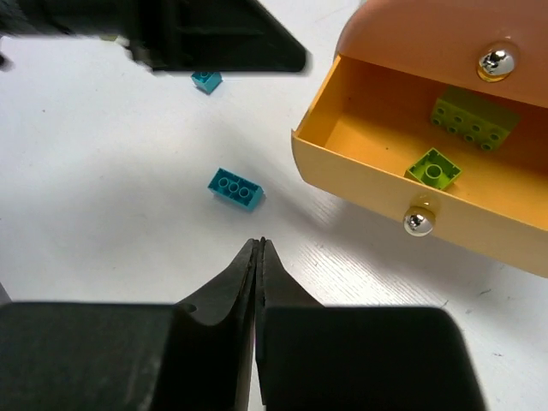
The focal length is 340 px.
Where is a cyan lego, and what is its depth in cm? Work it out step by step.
Pixel: (238, 190)
Endpoints: (213, 177), (259, 201)
Span in the image = sqrt((259 - 213)^2 + (201 - 177)^2) = 52 px
Real span: about 6.9 cm
Distance from the camera = focal length * real span / span in the image = 340 * 6.9 / 52 = 45.1 cm
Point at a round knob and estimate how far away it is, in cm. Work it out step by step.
Pixel: (419, 220)
Endpoints: (419, 207), (419, 236)
Span in the image = 236 - 207 = 29 px
Real span: about 2.2 cm
Distance from the camera = focal length * real span / span in the image = 340 * 2.2 / 29 = 25.8 cm
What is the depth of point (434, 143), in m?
0.31
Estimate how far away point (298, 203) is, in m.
0.42
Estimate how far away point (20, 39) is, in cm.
65.6
